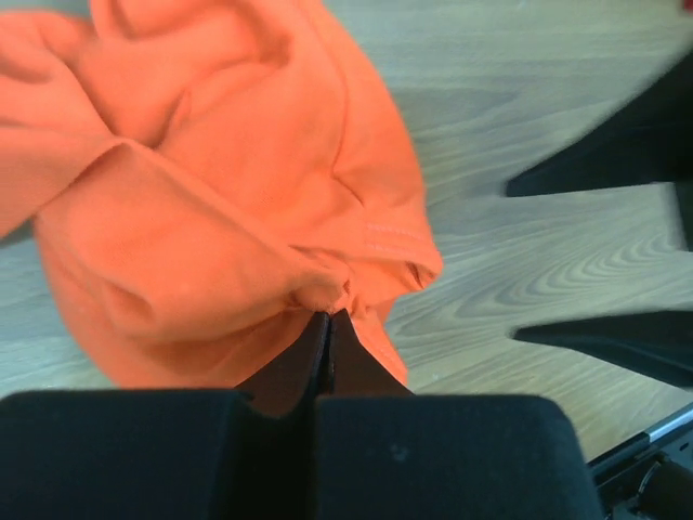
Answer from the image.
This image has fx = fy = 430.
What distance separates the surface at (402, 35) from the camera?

233 mm

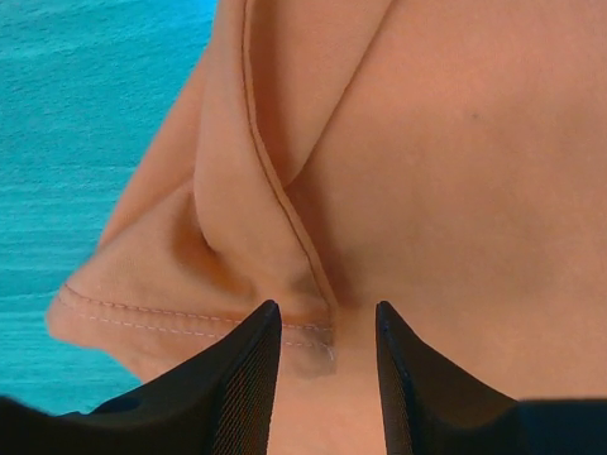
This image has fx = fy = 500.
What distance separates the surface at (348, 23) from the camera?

123 mm

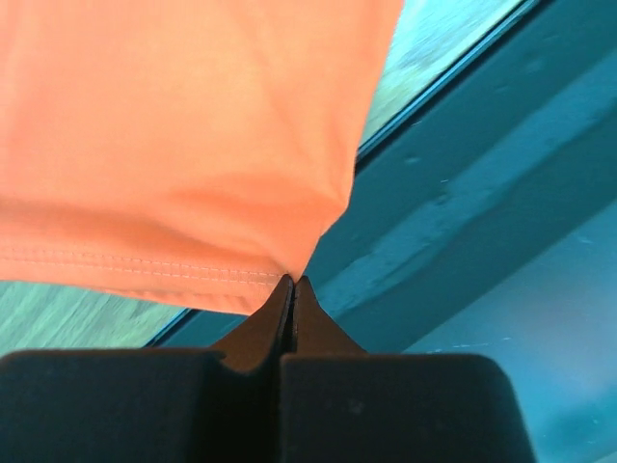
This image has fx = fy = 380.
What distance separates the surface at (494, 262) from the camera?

230 mm

